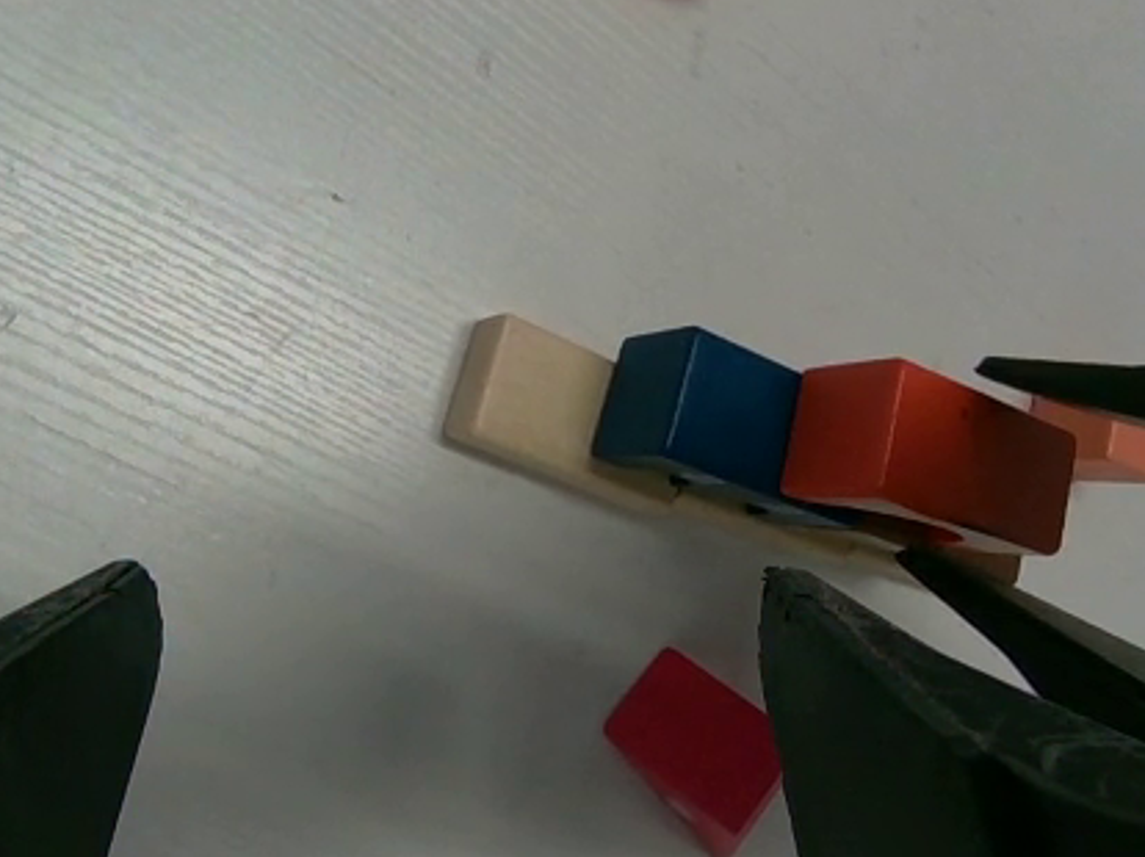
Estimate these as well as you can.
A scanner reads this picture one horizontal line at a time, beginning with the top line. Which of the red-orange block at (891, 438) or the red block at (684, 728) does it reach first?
the red-orange block
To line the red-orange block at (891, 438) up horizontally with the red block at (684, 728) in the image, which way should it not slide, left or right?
right
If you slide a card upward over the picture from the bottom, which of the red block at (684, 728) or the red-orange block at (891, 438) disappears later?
the red-orange block
